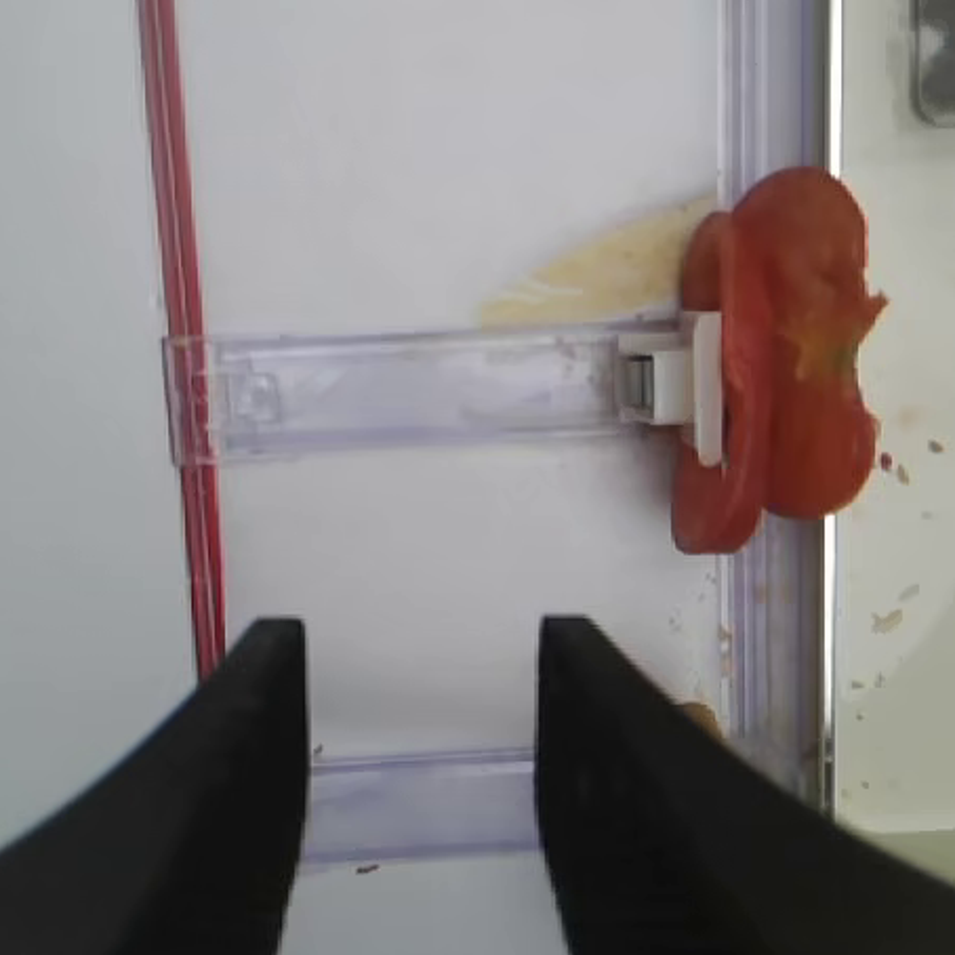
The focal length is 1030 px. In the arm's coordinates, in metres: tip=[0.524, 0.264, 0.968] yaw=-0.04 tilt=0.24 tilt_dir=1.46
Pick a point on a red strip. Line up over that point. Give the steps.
Red strip: pixel (165, 93)
Where the gripper would land: (403, 457)
Gap right in the picture ≈ -0.067 m
Gap up in the picture ≈ 0.107 m
Picture right, in the arm's axes = (cos(yaw), sin(yaw)) = (cos(-0.04), sin(-0.04)) = (0.999, -0.040)
Picture up, in the arm's axes = (-sin(yaw), cos(yaw)) = (0.040, 0.999)
Move = gap right × picture right + gap up × picture up = -0.067 × (0.999, -0.040) + 0.107 × (0.040, 0.999) = (-0.063, 0.110) m
Target = tip + move = (0.524, 0.264) + (-0.063, 0.110) = (0.461, 0.374) m
Length of the move = √((-0.063)² + 0.110²) = 0.127 m
Lined up before moving (within 0.02 m)? 0.127 ≥ 0.02, so no
